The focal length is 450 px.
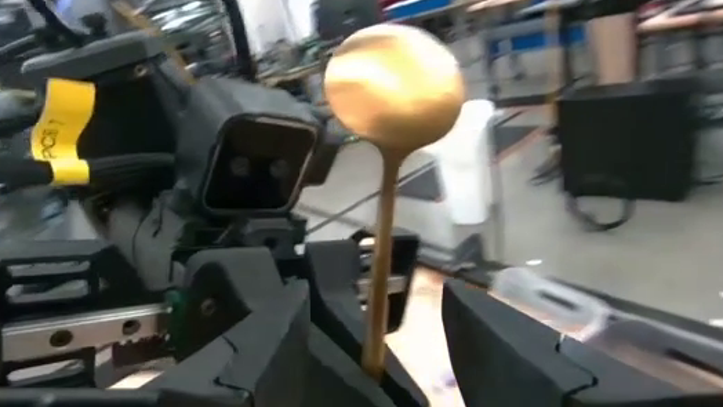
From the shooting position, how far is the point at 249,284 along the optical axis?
0.15 metres

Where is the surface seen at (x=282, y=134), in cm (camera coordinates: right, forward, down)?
(-3.3, 18.6, -2.8)

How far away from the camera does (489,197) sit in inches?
102.96

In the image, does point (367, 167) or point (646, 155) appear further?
point (367, 167)

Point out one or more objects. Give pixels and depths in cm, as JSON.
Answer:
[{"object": "all-gold spoon", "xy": [392, 79], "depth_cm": 12.0}, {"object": "handle", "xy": [374, 329], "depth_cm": 13.0}]

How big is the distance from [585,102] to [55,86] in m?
2.47

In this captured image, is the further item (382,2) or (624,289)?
(382,2)

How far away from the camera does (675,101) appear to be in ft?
6.86

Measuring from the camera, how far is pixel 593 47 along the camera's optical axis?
115.20 inches

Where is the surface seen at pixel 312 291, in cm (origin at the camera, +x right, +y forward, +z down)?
(-1.8, 16.4, 3.3)

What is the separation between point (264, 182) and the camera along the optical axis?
19.3cm

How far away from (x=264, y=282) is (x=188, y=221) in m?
0.05

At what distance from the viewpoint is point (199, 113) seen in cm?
18.4

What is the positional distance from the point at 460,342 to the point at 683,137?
2.54 meters

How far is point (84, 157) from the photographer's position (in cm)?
20.3

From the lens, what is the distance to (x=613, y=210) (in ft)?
7.64

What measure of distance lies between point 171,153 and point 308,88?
200.92 inches
